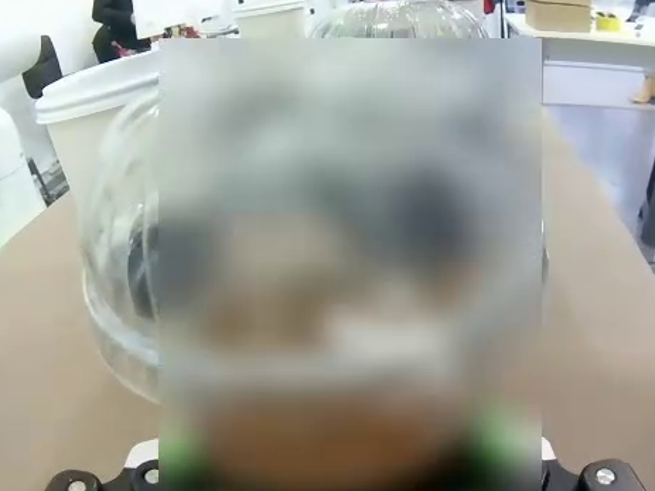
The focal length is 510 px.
Which is the closer of the two, the spot at pixel (12, 469) or the spot at pixel (183, 336)? Answer in a sentence. The spot at pixel (183, 336) is in front.
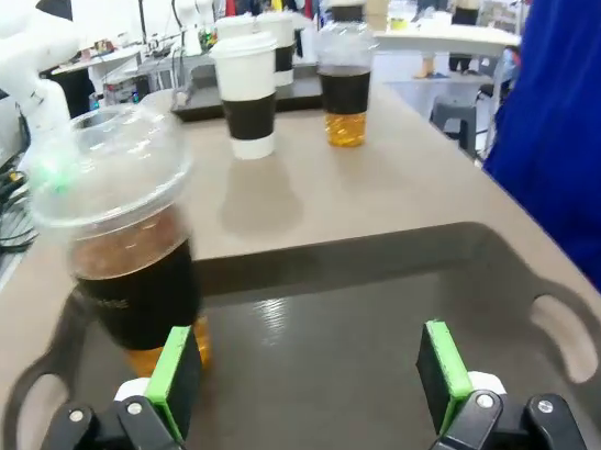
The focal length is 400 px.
Which is the closer of the two, the spot at pixel (227, 79) or the spot at pixel (3, 371)? Answer in a sentence. The spot at pixel (3, 371) is in front.
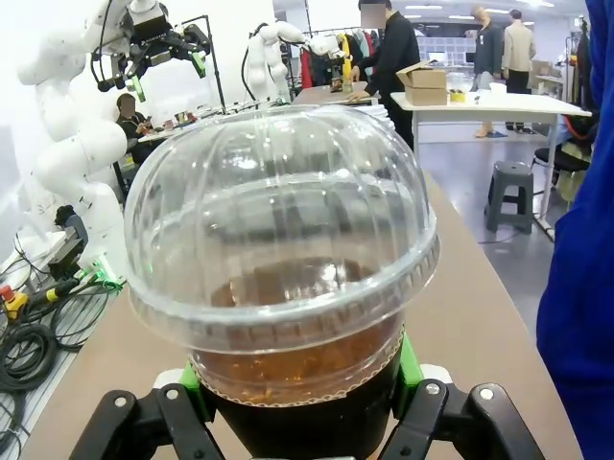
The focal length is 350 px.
Which is the closer of the two, the spot at pixel (500, 211) or the spot at pixel (121, 339)? Answer in a sentence. The spot at pixel (121, 339) is in front.
